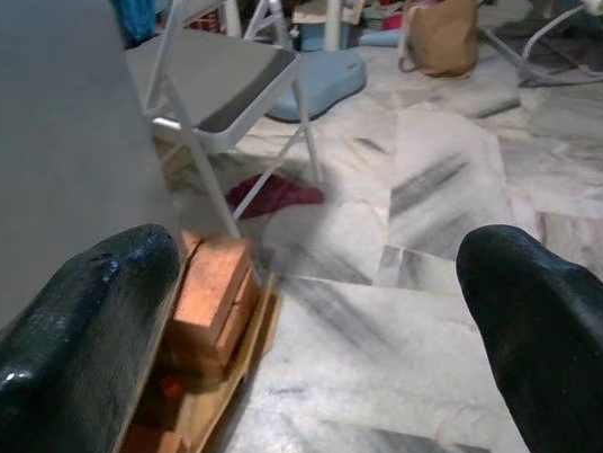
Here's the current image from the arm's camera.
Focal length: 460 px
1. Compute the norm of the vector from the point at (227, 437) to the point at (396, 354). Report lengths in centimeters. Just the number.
34.7
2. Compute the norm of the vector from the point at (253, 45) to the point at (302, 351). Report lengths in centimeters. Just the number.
65.2
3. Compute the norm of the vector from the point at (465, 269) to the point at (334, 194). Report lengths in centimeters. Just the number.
112.1
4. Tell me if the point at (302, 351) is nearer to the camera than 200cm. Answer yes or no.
yes
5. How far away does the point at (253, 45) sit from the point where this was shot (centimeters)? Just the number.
98.7
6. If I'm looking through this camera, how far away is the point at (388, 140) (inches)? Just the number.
54.9
